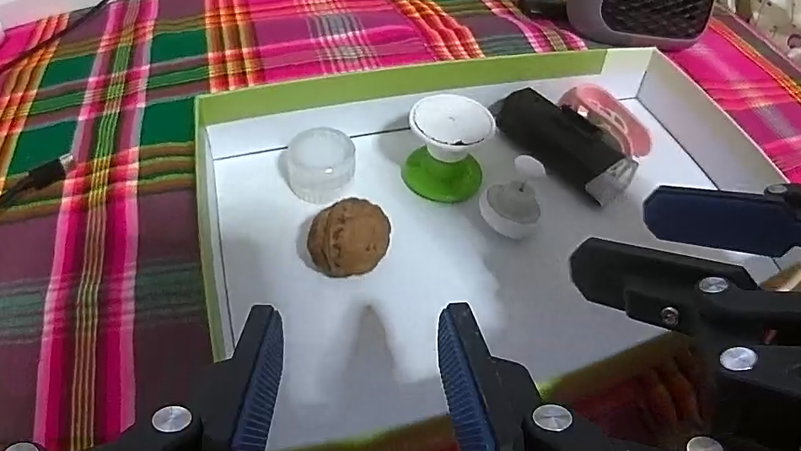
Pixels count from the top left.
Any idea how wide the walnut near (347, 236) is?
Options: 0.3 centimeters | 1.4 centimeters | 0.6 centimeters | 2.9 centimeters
2.9 centimeters
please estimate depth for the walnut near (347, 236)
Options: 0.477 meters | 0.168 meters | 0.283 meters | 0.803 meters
0.168 meters
